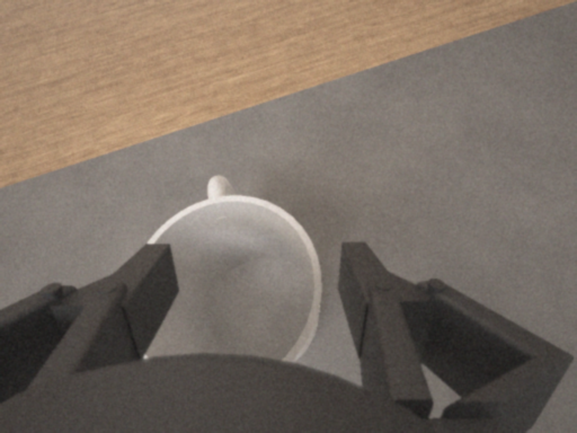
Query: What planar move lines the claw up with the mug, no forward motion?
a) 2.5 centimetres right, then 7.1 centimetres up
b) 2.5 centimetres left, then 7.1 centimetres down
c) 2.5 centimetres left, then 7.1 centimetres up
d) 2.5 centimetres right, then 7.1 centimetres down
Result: b
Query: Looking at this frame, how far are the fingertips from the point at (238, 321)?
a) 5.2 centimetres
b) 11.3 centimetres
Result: b
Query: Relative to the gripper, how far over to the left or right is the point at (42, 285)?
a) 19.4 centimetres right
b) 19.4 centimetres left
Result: b
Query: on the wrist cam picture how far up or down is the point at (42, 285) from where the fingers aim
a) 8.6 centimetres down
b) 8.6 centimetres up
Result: a
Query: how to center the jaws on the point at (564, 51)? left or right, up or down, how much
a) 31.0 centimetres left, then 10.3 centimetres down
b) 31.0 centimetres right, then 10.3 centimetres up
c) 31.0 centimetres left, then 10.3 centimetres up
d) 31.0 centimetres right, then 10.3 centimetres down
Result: b
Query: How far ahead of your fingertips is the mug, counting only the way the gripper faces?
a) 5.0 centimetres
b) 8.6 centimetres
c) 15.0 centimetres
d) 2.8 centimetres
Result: b
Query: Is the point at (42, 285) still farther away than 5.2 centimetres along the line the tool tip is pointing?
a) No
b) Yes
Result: b
